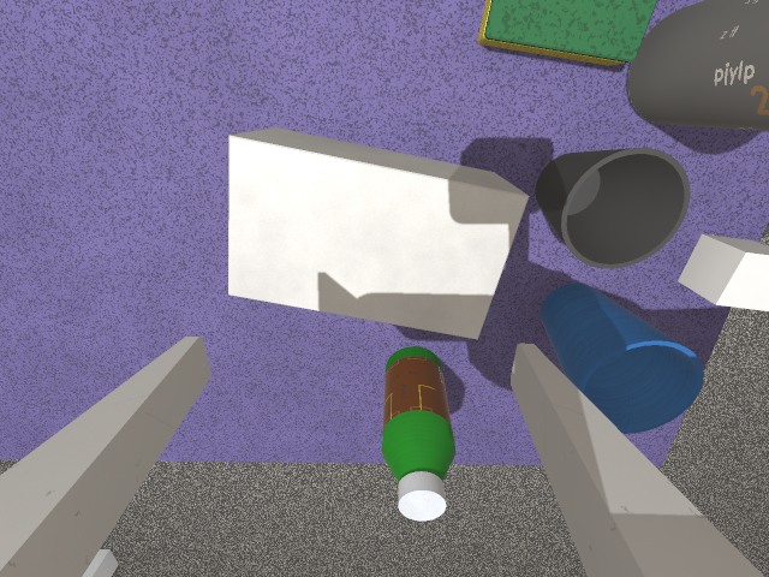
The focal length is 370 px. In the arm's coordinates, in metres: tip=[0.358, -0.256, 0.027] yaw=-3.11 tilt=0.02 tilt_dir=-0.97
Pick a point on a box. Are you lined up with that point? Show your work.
Box: at (367, 231)
Spot straight below the gripper: (375, 253)
Gap right in the image ≈ -0.005 m
Gap up in the image ≈ 0.013 m
Image right, in the arm's axes = (cos(yaw), sin(yaw)) = (cos(-3.11), sin(-3.11)) = (-1.000, -0.032)
Image up, in the arm's axes = (-sin(yaw), cos(yaw)) = (0.032, -1.000)
Move = gap right × image right + gap up × image up = -0.005 × (-1.000, -0.032) + 0.013 × (0.032, -1.000) = (0.005, -0.013) m
Goal = tip + move = (0.358, -0.256) + (0.005, -0.013) = (0.363, -0.269) m
Distance to move = √(0.005² + (-0.013)²) = 0.014 m
Lined up (within 0.02 m)? 0.014 < 0.02, so yes
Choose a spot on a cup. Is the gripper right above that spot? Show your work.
Cup: at (614, 203)
Spot straight below the gripper: (375, 253)
Gap right in the image ≈ 0.162 m
Gap up in the image ≈ 0.018 m
Image right, in the arm's axes = (cos(yaw), sin(yaw)) = (cos(-3.11), sin(-3.11)) = (-1.000, -0.032)
Image up, in the arm's axes = (-sin(yaw), cos(yaw)) = (0.032, -1.000)
Move = gap right × image right + gap up × image up = 0.162 × (-1.000, -0.032) + 0.018 × (0.032, -1.000) = (-0.161, -0.023) m
Goal = tip + move = (0.358, -0.256) + (-0.161, -0.023) = (0.197, -0.279) m
Distance to move = √((-0.161)² + (-0.023)²) = 0.163 m
Lined up (within 0.02 m)? 0.163 ≥ 0.02, so no
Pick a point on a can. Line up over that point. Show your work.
Can: at (705, 67)
Spot straight below the gripper: (375, 253)
Gap right in the image ≈ 0.160 m
Gap up in the image ≈ 0.095 m
Image right, in the arm's axes = (cos(yaw), sin(yaw)) = (cos(-3.11), sin(-3.11)) = (-1.000, -0.032)
Image up, in the arm's axes = (-sin(yaw), cos(yaw)) = (0.032, -1.000)
Move = gap right × image right + gap up × image up = 0.160 × (-1.000, -0.032) + 0.095 × (0.032, -1.000) = (-0.157, -0.100) m
Goal = tip + move = (0.358, -0.256) + (-0.157, -0.100) = (0.201, -0.356) m
Distance to move = √((-0.157)² + (-0.100)²) = 0.186 m
Already lined up (within 0.02 m)? 0.186 ≥ 0.02, so no
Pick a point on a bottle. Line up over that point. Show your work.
Bottle: at (417, 432)
Spot straight below the gripper: (375, 253)
Gap right in the image ≈ 0.029 m
Gap up in the image ≈ -0.124 m
Image right, in the arm's axes = (cos(yaw), sin(yaw)) = (cos(-3.11), sin(-3.11)) = (-1.000, -0.032)
Image up, in the arm's axes = (-sin(yaw), cos(yaw)) = (0.032, -1.000)
Move = gap right × image right + gap up × image up = 0.029 × (-1.000, -0.032) + (-0.124) × (0.032, -1.000) = (-0.033, 0.123) m
Goal = tip + move = (0.358, -0.256) + (-0.033, 0.123) = (0.325, -0.133) m
Distance to move = √((-0.033)² + 0.123²) = 0.127 m
Already lined up (within 0.02 m)? 0.127 ≥ 0.02, so no
